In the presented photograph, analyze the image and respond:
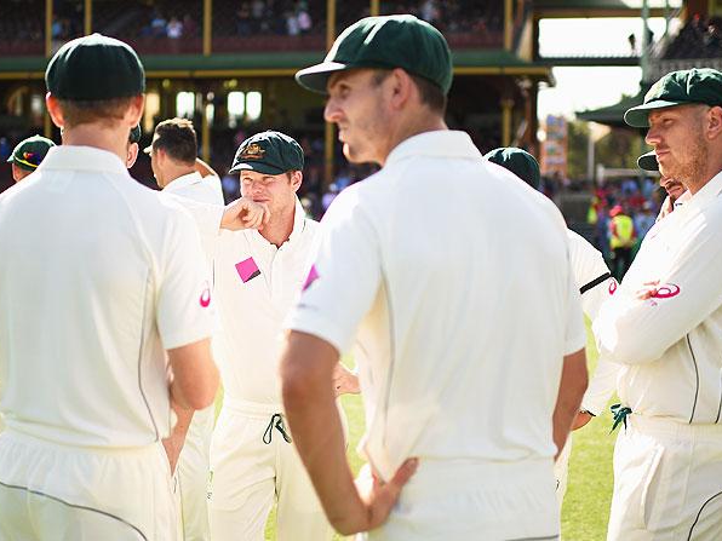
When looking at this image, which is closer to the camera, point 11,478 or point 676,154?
point 11,478

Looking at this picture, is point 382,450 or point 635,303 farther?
point 635,303

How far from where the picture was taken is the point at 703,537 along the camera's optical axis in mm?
3895

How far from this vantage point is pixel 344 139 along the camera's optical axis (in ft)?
9.02

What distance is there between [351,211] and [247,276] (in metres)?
2.70

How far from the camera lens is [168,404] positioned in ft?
9.99

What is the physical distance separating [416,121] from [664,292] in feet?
4.43

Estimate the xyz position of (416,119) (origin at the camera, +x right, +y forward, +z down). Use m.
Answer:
(0.13, 2.66, -0.35)

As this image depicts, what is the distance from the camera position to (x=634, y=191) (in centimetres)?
3295

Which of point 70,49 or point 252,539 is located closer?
point 70,49

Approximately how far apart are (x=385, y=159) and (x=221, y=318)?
8.45ft

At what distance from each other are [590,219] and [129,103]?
2934 cm

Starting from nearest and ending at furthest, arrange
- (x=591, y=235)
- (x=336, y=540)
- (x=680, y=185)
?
(x=680, y=185), (x=336, y=540), (x=591, y=235)

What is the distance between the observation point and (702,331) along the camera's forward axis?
3737 millimetres

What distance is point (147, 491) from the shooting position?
3009mm

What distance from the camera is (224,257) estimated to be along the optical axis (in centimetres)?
517

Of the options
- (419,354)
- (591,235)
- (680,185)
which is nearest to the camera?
(419,354)

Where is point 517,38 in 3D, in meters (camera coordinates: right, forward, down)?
(4.98, 36.47, -7.38)

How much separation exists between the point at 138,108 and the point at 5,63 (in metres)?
35.7

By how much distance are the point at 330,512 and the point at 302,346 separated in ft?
1.32

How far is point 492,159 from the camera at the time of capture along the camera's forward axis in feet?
16.0

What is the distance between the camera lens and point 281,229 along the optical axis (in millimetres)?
5252

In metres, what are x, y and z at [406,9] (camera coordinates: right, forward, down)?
(1.41, 35.80, -8.15)
